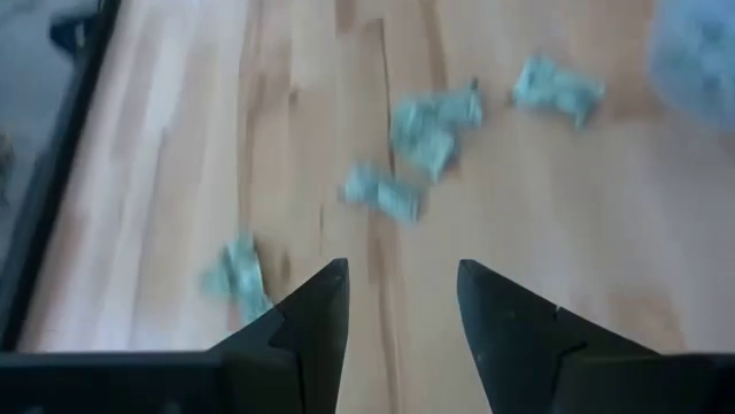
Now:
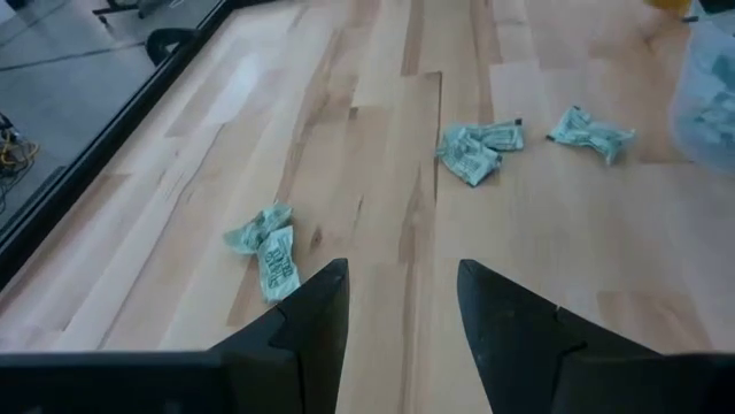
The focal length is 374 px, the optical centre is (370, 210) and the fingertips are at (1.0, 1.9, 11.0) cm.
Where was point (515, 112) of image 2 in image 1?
[470, 67]
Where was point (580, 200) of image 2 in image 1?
[549, 181]
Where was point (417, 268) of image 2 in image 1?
[388, 285]
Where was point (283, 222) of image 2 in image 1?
[248, 255]
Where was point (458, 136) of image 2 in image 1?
[410, 116]
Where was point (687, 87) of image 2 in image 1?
[667, 18]
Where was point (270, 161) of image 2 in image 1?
[222, 175]
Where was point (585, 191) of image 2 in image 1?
[554, 168]
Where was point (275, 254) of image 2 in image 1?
[248, 295]
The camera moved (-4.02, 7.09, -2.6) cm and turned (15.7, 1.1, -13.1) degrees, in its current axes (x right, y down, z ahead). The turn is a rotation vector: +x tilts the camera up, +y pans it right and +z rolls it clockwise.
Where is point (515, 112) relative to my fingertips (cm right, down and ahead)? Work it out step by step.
Match in image 1: (470, 67)
Lens distortion: small
Without the rotation = (470, 67) rotated by (-15.7, -1.1, 13.1) degrees = (474, 199)
Parallax in y = 199 - 112 = 87 px
Pixels from centre = 199 - 210 = -11 px
Depth = (focal length * move down - pixels from centre * move ahead) / parallax = (374 * 7.09 - (-11) * (-2.6)) / 87 = (2651.66 - 28.6) / 87 = 2623.06 / 87 = 30.2 cm
Right of the camera = (x - centre x) * depth / focal length = (515 - 370) * 30.2 / 374 = 11.7 cm
Down from the camera = (y - centre y) * depth / focal length = (112 - 210) * 30.2 / 374 = -7.9 cm
From the fingertips = (right, down, depth) - fingertips = (11.7, -7.9, 30.2) - (1.0, 1.9, 11.0) = (10.7, -9.8, 19.2) cm
Between the fingers? no
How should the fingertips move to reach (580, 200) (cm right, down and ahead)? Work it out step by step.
Match in image 1: (549, 181)
Lens distortion: small
Without the rotation = (549, 181) rotated by (-15.7, -1.1, 13.1) degrees = (536, 325)
Parallax in y = 325 - 200 = 125 px
Pixels from centre = 325 - 210 = 115 px
Depth = (focal length * move down - pixels from centre * move ahead) / parallax = (374 * 7.09 - 115 * (-2.6)) / 125 = (2651.66 - (-299)) / 125 = 2950.66 / 125 = 23.6 cm
Right of the camera ~ 13.4 cm
Down from the camera ~ -0.6 cm
From the fingertips = (right, down, depth) - fingertips = (13.4, -0.6, 23.6) - (1.0, 1.9, 11.0) = (12.4, -2.5, 12.6) cm
Between the fingers? no
